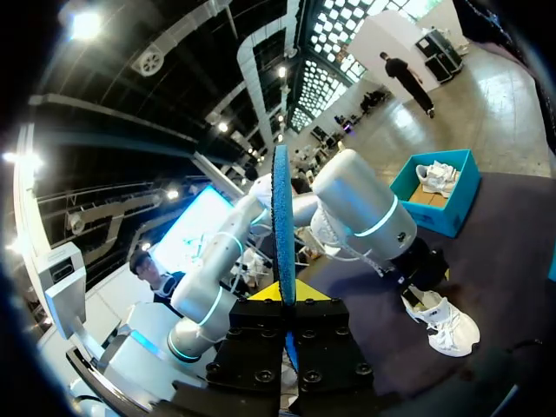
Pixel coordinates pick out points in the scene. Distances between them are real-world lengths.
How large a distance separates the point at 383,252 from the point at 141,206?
7.46 metres

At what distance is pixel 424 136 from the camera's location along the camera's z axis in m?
2.40

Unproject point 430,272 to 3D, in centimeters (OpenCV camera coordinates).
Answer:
(26.2, 11.0, 25.5)

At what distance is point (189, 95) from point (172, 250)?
16.373 feet

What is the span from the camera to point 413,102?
3.84 metres

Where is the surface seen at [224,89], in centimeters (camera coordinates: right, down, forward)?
(-224.9, -423.7, 492.7)

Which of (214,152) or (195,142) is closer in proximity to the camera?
(195,142)

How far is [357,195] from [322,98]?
8228 mm

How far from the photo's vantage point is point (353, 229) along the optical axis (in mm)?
279

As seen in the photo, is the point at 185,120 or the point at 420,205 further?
the point at 185,120

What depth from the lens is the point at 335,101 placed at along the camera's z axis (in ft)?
21.69

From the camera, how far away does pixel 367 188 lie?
0.813 feet

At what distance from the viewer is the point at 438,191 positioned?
1.909 feet

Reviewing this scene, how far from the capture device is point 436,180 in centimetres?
55.3

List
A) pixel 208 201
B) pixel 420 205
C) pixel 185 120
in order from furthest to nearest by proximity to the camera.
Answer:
pixel 185 120, pixel 208 201, pixel 420 205

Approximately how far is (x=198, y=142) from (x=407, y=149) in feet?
22.82

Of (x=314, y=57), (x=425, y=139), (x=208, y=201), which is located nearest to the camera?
(x=208, y=201)

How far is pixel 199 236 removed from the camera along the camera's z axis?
69.51 inches

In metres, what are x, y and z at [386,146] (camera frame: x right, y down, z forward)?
(2.210, -1.551, 3.605)

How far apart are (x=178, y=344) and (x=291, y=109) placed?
856.9cm

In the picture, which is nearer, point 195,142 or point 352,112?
point 195,142

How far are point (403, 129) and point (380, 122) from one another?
199.8cm

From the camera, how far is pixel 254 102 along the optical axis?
6.09 metres
